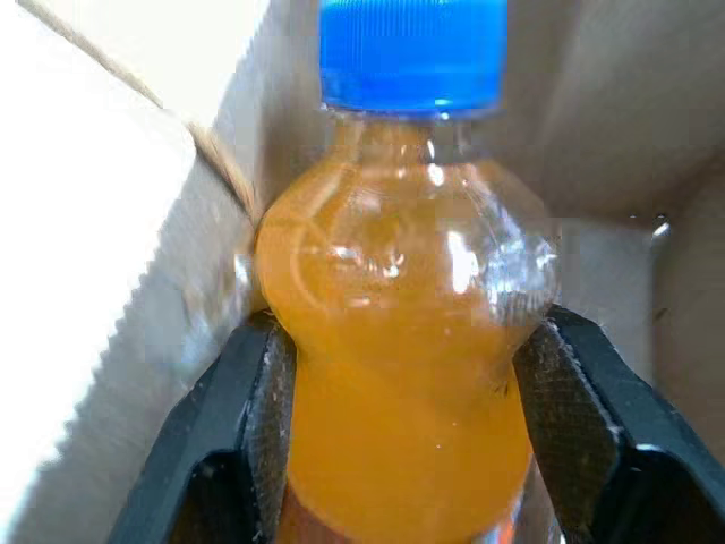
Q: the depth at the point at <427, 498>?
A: 9.6 centimetres
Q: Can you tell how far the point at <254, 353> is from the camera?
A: 7.8 centimetres
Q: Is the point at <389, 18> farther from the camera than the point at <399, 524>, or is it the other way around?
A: The point at <399, 524>
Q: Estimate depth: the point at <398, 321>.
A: 7.6 centimetres
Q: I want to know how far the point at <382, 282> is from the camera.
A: 7.6 centimetres
